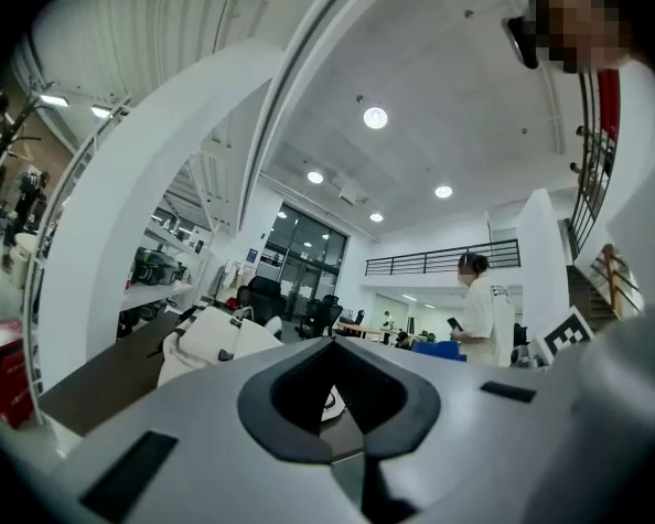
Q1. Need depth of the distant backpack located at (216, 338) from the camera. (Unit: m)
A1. 0.34 metres

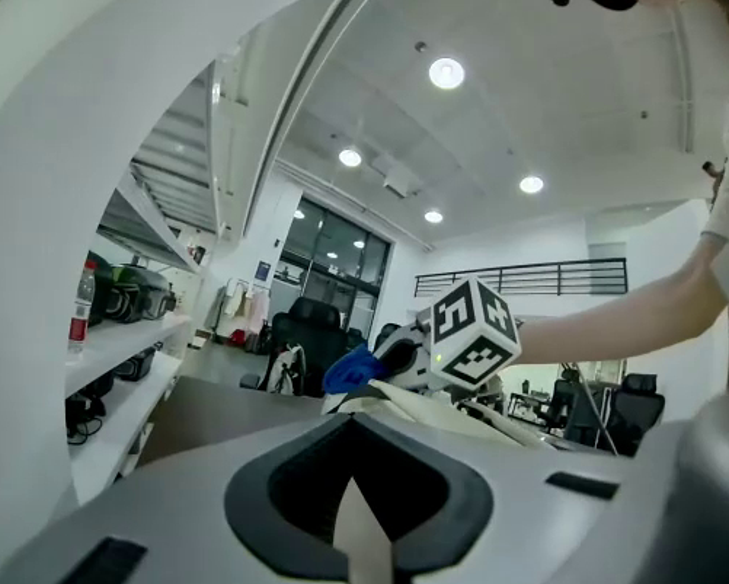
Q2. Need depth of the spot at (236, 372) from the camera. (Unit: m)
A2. 3.03 metres

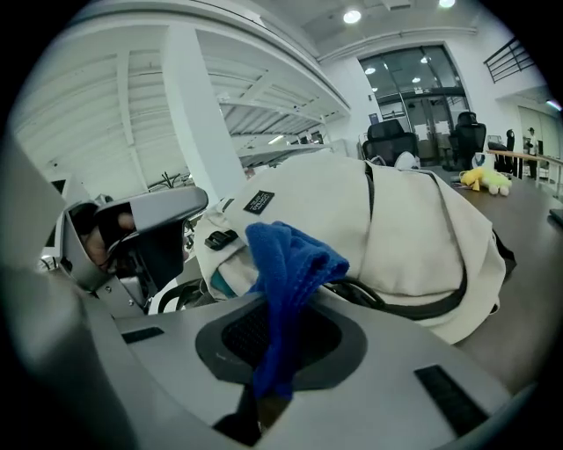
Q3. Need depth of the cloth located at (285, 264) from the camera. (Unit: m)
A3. 0.09 metres

